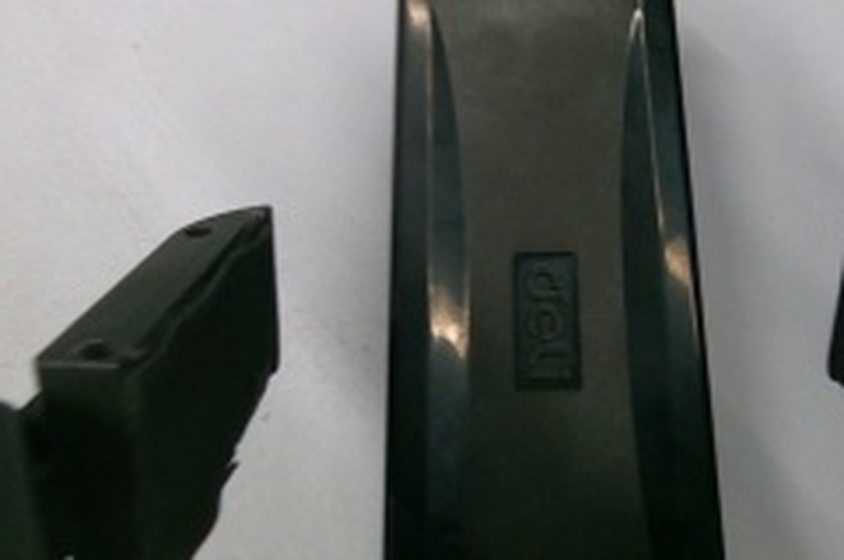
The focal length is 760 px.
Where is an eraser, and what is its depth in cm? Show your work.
Pixel: (551, 302)
Edges: (393, 294), (698, 294)
Size in the image = 698 - 393 = 305 px
True size ≈ 4.7 cm
Depth = focal length × true size / size in the image = 760 × 4.7 / 305 = 11.7 cm
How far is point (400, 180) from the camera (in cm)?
12.5
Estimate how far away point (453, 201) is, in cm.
12.3
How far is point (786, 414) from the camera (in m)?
0.140
